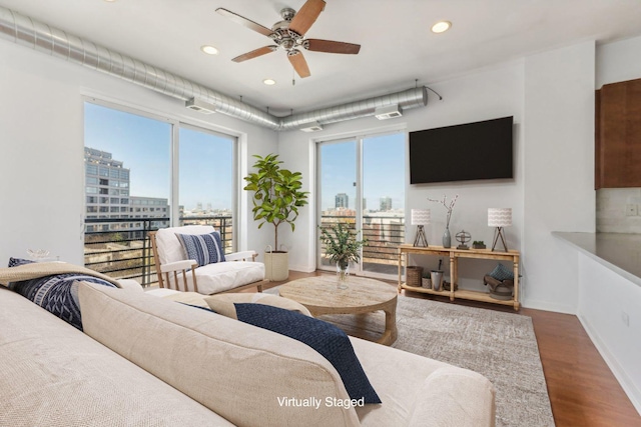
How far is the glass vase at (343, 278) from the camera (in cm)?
272.5
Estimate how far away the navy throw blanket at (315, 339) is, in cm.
78.9
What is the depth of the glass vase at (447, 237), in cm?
377.7
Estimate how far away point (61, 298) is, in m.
1.12
